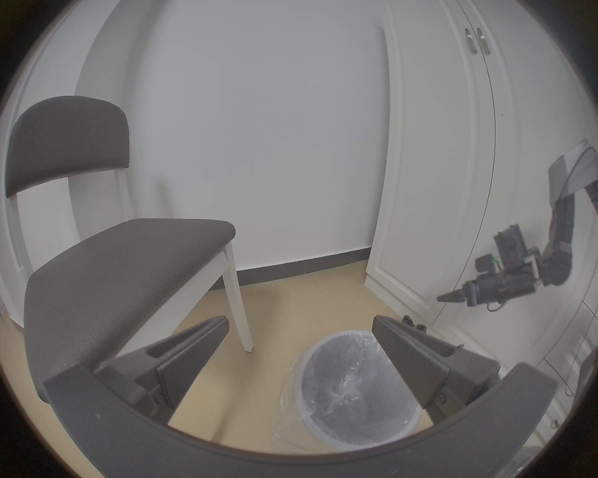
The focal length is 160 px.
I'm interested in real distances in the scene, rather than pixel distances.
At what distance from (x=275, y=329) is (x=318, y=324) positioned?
170 mm

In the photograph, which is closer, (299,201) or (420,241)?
(420,241)

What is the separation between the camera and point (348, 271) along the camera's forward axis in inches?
36.84

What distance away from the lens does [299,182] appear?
693 mm

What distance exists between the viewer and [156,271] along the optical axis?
140mm

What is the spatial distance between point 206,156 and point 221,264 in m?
0.471

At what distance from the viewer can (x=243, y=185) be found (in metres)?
0.613

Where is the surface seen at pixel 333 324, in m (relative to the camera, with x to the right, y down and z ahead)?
(0.136, 0.339, 0.587)

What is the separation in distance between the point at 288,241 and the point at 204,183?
17.82 inches

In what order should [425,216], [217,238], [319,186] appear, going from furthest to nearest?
[319,186]
[425,216]
[217,238]

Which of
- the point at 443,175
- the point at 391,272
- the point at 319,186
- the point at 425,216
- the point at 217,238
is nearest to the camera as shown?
the point at 217,238

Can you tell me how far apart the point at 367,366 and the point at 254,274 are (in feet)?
2.072

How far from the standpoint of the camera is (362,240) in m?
0.982

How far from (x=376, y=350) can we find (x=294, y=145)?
0.743 m

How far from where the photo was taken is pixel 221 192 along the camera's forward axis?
59.1cm

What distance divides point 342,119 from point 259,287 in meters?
0.909

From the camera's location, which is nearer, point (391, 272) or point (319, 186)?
point (391, 272)

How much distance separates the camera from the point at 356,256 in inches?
39.66

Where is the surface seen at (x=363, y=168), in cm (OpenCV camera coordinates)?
(34.1, -37.5, 78.2)

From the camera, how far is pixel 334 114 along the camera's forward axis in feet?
2.020

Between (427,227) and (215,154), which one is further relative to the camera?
(215,154)

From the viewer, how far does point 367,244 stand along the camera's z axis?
3.316 ft

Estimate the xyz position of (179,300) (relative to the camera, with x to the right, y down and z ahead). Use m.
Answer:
(-0.150, 0.077, 0.167)
